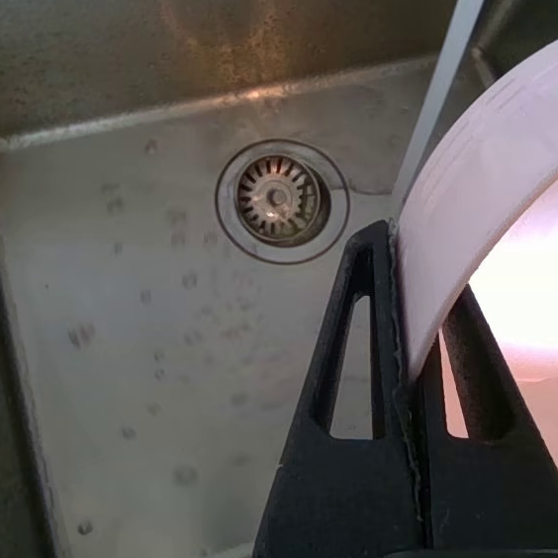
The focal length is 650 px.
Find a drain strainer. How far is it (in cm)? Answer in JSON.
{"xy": [282, 203], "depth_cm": 56.9}
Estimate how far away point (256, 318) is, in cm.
53.4
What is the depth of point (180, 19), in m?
0.48
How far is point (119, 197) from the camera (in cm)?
55.1
